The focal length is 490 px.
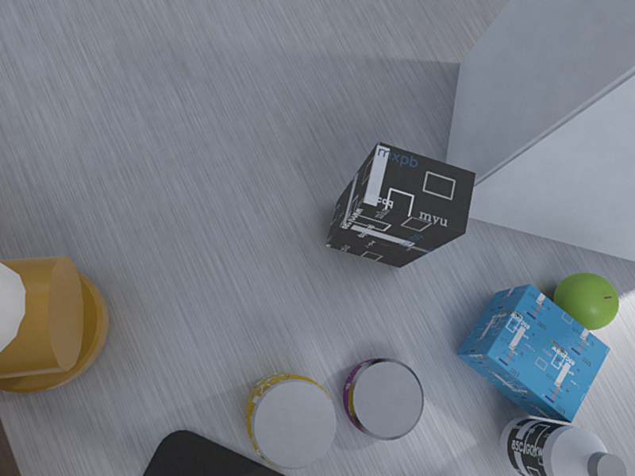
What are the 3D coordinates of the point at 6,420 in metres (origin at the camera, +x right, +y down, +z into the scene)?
(-0.310, 0.182, 0.487)

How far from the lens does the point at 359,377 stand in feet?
1.72

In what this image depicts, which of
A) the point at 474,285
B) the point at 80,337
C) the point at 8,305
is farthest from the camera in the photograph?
the point at 474,285

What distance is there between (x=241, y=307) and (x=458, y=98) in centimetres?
39.8

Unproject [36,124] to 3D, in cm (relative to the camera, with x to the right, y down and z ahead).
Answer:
(-32.3, -13.1, 56.3)

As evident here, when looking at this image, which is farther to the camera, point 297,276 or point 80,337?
point 297,276

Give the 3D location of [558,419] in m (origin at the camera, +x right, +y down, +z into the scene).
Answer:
(0.262, 0.197, 0.531)

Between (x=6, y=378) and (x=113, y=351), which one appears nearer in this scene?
(x=6, y=378)

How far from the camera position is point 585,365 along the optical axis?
533 mm

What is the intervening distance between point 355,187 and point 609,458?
1.132 feet

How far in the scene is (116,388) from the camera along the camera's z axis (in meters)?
0.51

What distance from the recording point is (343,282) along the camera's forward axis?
1.911 ft

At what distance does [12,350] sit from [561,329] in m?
0.53

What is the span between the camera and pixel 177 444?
50.0 cm

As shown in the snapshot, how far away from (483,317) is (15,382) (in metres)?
0.51

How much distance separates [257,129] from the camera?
61.0 cm

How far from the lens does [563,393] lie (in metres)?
0.52

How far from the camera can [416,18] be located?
693mm

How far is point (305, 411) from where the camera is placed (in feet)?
1.42

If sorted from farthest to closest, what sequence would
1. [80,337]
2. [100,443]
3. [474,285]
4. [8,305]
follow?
[474,285], [100,443], [80,337], [8,305]

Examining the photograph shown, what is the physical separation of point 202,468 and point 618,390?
50.9 cm

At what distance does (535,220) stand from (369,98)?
262 millimetres

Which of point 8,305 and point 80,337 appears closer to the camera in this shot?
point 8,305
